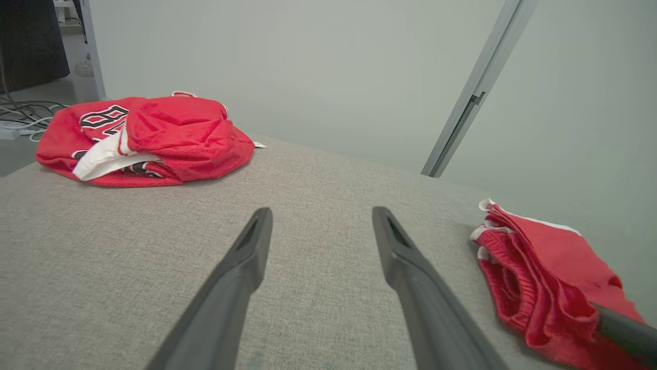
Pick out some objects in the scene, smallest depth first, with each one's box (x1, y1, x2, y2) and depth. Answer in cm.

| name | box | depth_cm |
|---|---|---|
| folded red cloth | [471, 199, 645, 369] | 20.6 |
| folded red cloth | [36, 91, 255, 187] | 26.6 |

